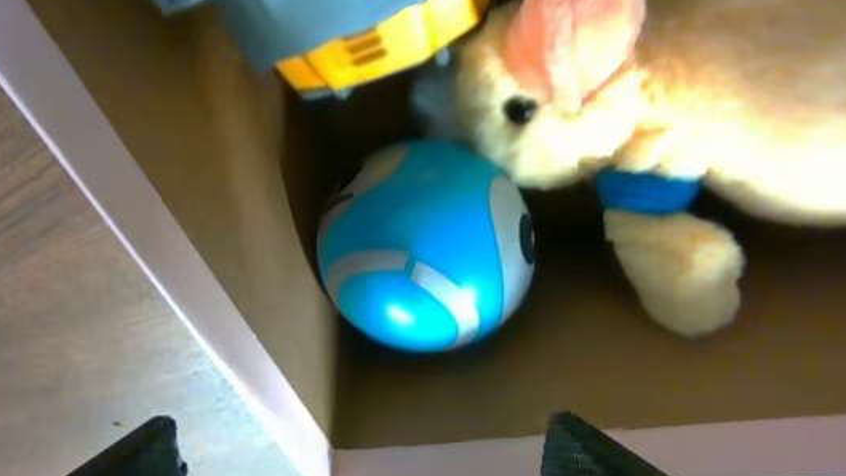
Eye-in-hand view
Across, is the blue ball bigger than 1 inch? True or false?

true

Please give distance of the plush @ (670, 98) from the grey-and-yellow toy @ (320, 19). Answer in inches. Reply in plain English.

Roughly 3.0 inches in a straight line.

